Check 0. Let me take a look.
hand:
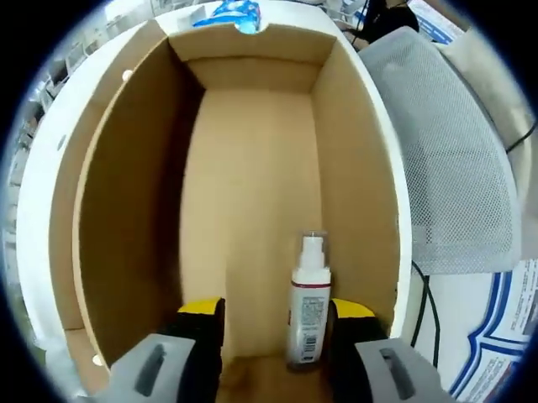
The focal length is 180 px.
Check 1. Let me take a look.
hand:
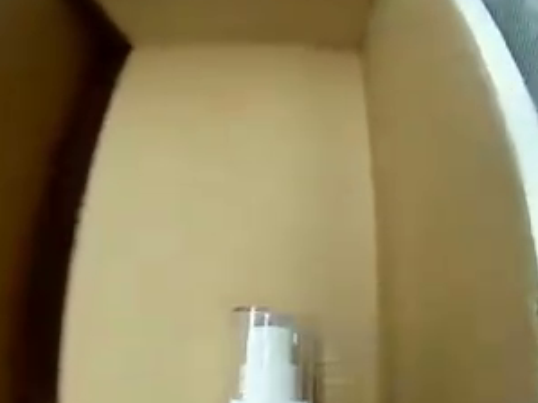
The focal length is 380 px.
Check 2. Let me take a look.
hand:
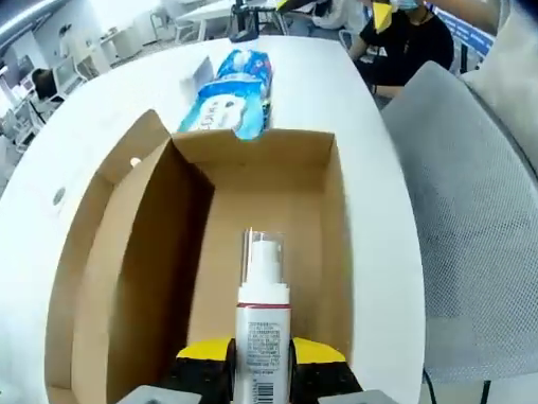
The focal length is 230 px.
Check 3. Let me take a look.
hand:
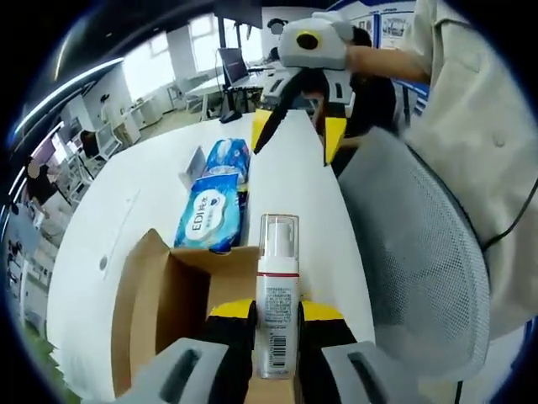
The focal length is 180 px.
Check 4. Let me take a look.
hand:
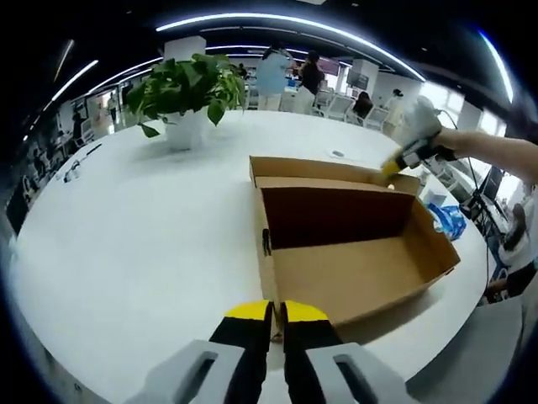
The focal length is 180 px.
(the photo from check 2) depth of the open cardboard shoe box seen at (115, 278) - 12.8 cm
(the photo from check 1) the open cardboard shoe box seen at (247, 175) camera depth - 16.1 cm
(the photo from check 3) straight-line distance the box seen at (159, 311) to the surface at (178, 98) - 465.5 cm
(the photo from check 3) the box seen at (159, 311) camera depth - 15.6 cm
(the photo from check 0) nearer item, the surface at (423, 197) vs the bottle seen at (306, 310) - The bottle seen at (306, 310)
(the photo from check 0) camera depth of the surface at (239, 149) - 15.0 cm
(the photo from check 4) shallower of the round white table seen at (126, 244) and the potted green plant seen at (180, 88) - The round white table
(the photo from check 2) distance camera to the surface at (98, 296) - 13.8 cm
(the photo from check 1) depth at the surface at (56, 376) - 12.0 cm
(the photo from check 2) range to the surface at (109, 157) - 22.8 cm
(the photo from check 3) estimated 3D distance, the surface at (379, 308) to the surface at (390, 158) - 26.6 cm
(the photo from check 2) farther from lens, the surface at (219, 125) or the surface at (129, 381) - The surface at (219, 125)
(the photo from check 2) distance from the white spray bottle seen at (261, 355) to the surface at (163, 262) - 13.3 cm
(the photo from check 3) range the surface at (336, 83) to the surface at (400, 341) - 35.4 cm
